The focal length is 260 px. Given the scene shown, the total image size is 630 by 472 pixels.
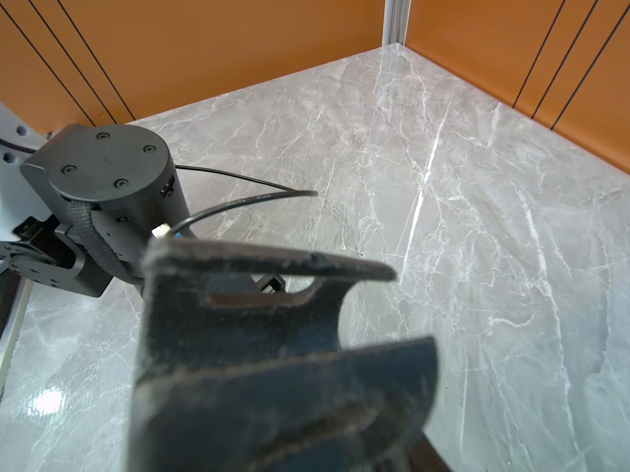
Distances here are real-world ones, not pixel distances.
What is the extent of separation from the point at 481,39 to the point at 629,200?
339 millimetres

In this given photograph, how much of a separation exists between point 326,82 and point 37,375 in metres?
0.571

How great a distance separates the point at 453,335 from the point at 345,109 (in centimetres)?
37.8

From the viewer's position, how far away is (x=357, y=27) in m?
0.601

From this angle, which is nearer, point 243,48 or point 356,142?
point 356,142

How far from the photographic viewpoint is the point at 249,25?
0.520 m

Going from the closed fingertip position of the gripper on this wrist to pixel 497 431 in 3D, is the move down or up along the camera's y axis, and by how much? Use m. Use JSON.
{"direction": "down", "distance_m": 0.085}

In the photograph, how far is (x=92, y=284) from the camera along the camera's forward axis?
0.203 metres

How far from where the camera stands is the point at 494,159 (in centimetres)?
35.8

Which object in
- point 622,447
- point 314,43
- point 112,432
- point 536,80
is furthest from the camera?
point 314,43

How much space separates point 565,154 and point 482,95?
169 millimetres

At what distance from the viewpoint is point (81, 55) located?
458mm

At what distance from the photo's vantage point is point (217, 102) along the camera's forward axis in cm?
52.5

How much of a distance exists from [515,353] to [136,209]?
296mm

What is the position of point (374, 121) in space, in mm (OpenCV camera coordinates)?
(99, -179, 436)

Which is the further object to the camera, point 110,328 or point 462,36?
point 462,36

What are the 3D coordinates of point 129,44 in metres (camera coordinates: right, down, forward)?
(-0.331, -0.321, 0.472)

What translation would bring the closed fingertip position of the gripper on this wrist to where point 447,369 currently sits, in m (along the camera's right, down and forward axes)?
(0.109, 0.055, 0.126)

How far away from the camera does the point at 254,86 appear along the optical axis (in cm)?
54.9

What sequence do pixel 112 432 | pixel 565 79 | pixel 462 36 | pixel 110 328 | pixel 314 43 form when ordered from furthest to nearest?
pixel 314 43 → pixel 462 36 → pixel 565 79 → pixel 110 328 → pixel 112 432

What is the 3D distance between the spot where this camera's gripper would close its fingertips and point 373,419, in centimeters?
4.8

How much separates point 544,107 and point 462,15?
22.1 centimetres

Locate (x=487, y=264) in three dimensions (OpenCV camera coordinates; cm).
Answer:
(17.8, 2.7, 27.2)

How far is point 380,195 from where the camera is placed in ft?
1.118

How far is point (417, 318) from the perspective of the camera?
0.247 m

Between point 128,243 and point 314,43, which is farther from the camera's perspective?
point 314,43

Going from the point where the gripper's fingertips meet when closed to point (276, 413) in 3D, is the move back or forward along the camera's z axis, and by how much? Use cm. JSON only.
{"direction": "back", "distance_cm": 4.9}
